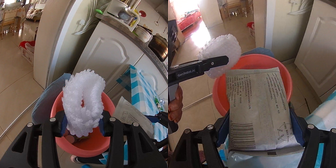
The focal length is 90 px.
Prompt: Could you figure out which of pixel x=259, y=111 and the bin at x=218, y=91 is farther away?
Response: the bin at x=218, y=91

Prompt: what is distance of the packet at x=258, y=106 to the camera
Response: 10.7 cm

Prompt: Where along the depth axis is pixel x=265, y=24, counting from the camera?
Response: 42.2 cm

